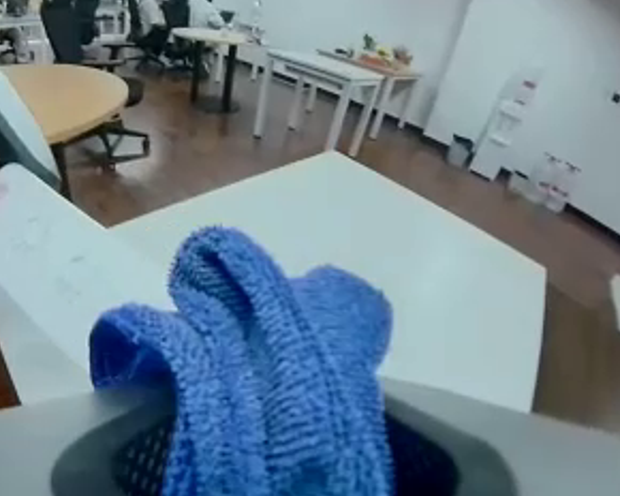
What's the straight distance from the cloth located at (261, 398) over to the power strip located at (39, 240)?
around 14.5 centimetres

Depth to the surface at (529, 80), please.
around 272.8 centimetres

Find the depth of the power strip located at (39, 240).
around 13.2 centimetres

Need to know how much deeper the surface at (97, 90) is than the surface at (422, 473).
around 79.9 centimetres

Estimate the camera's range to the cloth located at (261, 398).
around 6.8 centimetres

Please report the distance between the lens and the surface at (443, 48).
around 313.9 centimetres

